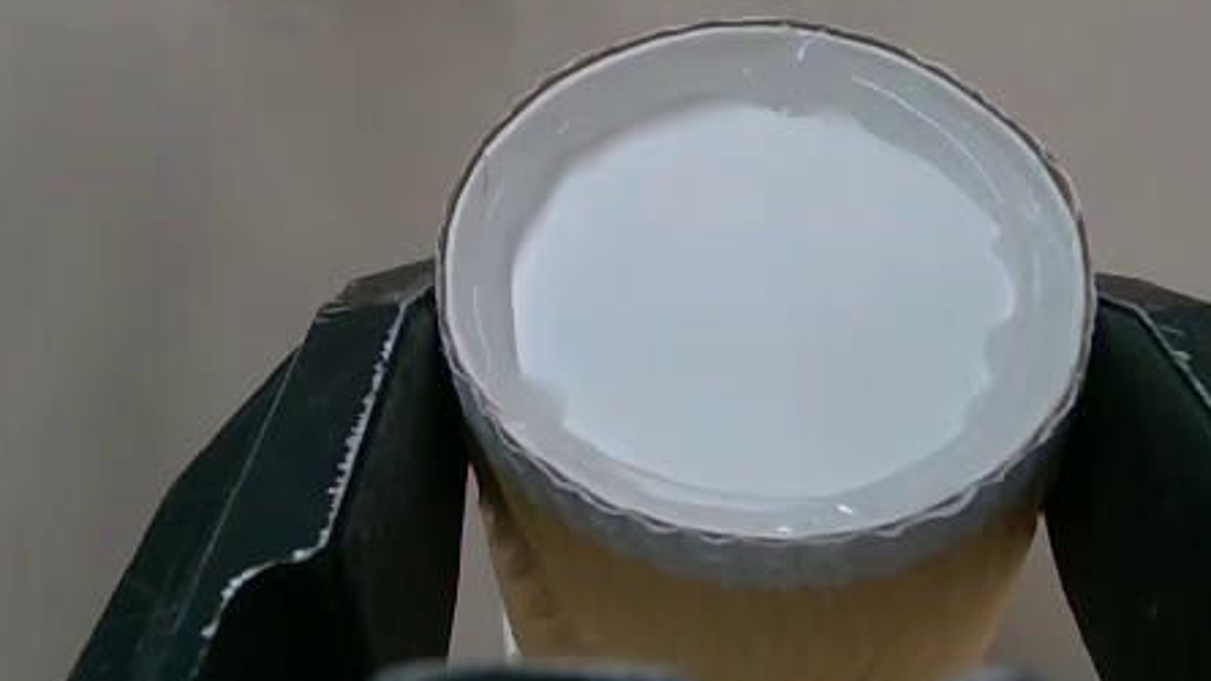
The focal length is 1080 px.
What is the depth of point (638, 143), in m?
0.10
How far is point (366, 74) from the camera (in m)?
0.23
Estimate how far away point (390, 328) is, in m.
0.08
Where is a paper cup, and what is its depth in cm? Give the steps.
Location: (766, 290)
Edge pixels: (439, 283), (1047, 475)
Size in the image = sqrt((1047 - 439)^2 + (475 - 283)^2) = 638 px
Physical size ≈ 4.8 cm
Distance from the camera = focal length * physical size / size in the image = 1080 * 4.8 / 638 = 8.1 cm
